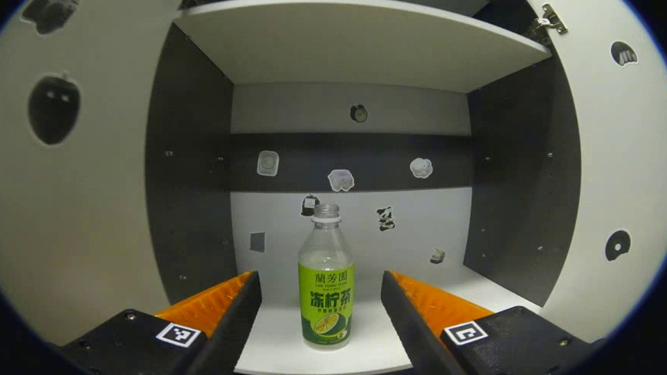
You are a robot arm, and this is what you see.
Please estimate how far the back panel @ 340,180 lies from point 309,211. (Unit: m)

About 0.080 meters.

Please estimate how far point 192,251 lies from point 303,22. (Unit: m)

About 0.321 meters.

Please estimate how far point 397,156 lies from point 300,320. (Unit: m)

About 0.346 meters.

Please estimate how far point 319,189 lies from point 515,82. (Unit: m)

About 0.398 meters.

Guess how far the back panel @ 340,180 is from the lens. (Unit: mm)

I'd estimate 412 millimeters.

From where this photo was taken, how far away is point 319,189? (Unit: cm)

Close to 41.0 centimeters.

